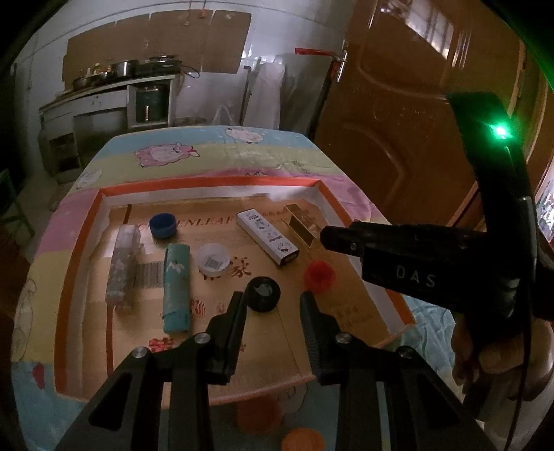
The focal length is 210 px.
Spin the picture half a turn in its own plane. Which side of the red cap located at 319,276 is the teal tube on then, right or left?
right

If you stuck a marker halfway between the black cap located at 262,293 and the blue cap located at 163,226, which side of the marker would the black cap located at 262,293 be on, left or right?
right

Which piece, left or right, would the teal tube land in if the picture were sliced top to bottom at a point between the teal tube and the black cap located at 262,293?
left

